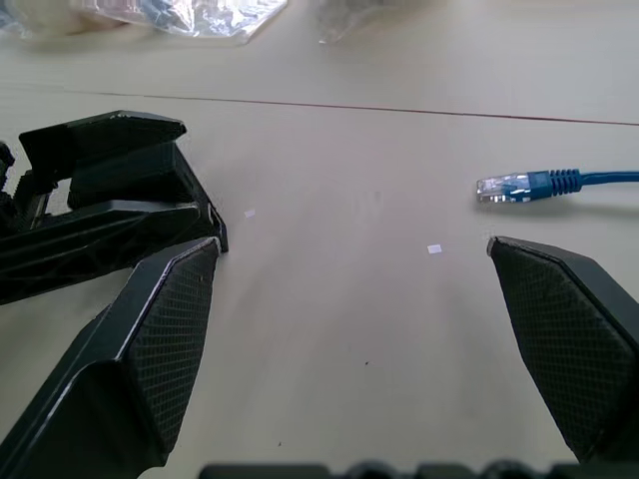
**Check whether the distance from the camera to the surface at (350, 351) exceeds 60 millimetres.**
yes

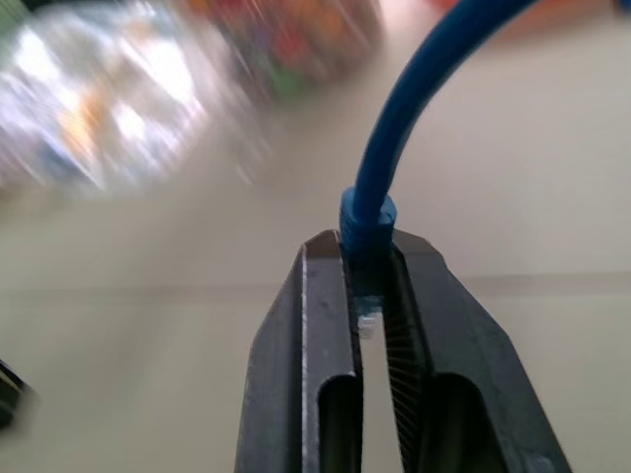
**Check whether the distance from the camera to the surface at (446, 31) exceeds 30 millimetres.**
yes

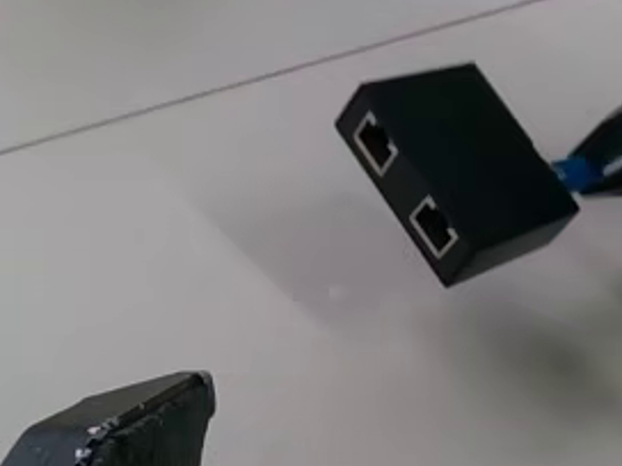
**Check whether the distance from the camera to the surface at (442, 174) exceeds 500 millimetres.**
no

